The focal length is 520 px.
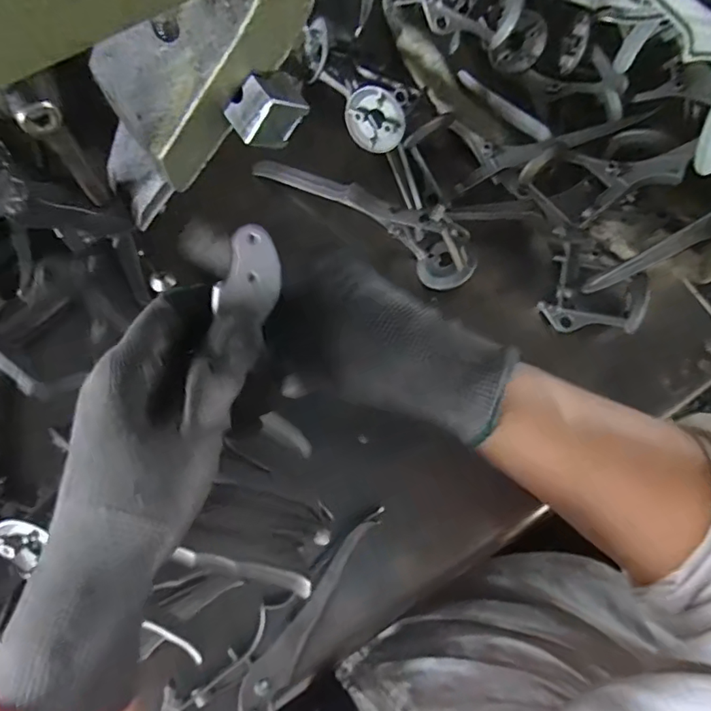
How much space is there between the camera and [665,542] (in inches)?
9.97

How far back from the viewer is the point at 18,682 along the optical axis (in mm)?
172

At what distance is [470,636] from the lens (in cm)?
34.0

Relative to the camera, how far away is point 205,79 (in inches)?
6.91

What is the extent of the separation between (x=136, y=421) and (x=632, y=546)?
9.46 inches

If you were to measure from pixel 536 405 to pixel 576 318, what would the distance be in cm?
16.8

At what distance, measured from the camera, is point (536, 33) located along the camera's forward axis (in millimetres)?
391

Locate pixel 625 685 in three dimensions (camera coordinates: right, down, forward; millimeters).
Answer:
(112, 136, 215)

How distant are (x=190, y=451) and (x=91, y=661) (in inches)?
3.05

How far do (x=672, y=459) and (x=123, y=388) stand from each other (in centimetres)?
25.3

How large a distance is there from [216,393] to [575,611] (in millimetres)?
290

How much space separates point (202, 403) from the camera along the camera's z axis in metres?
0.202

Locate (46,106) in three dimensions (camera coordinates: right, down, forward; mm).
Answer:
(-95, -76, 160)

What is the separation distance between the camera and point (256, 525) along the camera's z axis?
0.329 metres

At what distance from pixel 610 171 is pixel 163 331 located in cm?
31.2

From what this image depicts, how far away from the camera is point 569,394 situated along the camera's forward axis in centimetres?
25.9

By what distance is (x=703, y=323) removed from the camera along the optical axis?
1.331 feet

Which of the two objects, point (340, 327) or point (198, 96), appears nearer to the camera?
point (198, 96)

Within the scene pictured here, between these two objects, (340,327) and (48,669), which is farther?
(340,327)

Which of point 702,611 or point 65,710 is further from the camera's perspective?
point 702,611

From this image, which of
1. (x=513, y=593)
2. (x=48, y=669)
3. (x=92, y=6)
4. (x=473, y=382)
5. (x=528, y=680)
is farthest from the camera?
(x=513, y=593)

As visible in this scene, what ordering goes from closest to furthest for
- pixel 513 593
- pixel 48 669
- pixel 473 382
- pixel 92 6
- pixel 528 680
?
pixel 92 6
pixel 48 669
pixel 473 382
pixel 528 680
pixel 513 593

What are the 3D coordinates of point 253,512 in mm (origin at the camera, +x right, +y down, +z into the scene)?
(-64, 99, 330)
